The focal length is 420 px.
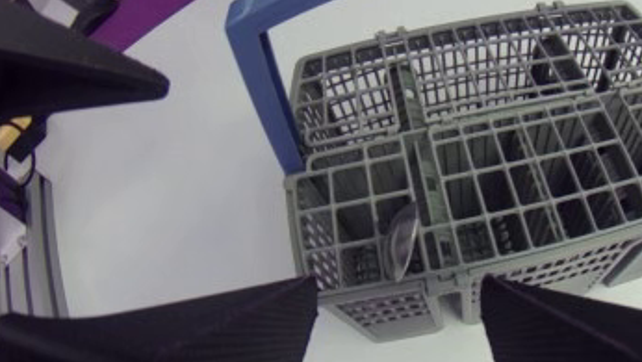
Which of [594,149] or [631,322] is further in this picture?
[594,149]

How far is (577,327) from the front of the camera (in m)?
0.060

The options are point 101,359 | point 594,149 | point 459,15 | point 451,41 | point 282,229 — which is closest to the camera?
point 101,359

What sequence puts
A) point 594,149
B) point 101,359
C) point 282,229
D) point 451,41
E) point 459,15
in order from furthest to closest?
1. point 459,15
2. point 282,229
3. point 451,41
4. point 594,149
5. point 101,359

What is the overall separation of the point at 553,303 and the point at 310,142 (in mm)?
146

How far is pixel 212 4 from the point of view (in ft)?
1.862

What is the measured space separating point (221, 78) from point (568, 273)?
39.9 centimetres

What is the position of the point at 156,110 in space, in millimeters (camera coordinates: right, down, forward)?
(-197, -81, 470)

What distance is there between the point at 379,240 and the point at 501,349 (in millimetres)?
74

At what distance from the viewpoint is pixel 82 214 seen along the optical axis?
42.5 cm

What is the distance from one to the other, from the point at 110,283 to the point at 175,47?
1.059 ft

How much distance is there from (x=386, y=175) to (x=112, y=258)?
314mm

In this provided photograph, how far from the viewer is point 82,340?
0.050 m

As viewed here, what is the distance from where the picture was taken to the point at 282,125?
0.172 meters

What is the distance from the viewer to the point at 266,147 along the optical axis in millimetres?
382

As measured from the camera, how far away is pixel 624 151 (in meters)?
0.149

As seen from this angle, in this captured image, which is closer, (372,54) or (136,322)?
(136,322)

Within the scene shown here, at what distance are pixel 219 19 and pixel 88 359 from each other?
1.825 feet

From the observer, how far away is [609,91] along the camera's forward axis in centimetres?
16.7

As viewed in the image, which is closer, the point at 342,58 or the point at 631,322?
the point at 631,322

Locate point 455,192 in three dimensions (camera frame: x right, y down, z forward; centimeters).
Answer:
(5.9, 0.5, 17.9)

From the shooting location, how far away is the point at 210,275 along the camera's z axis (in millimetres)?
330

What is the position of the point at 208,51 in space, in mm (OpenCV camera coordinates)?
(-145, -159, 500)
